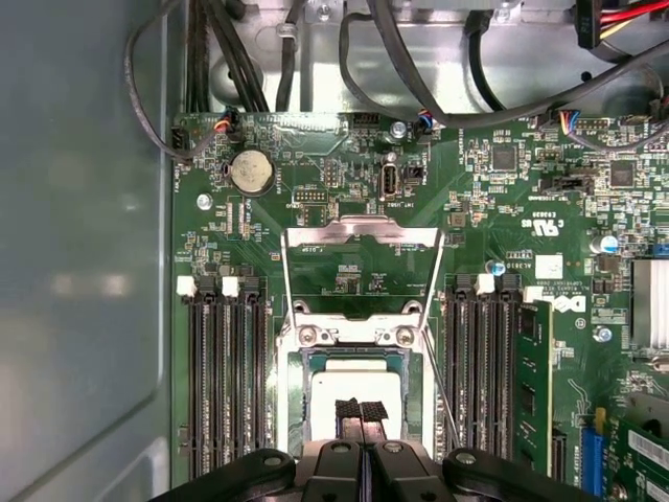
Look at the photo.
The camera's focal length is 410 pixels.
distance from the thin metal lever @ (447, 409) to the coin battery @ (252, 170) is roughly 0.15 m
The z-distance from the camera to the spot at pixel (3, 268) is 0.10 m.
Measured in 3D, the distance from the socket @ (284, 402) to the spot at pixel (427, 271) is 0.09 m.
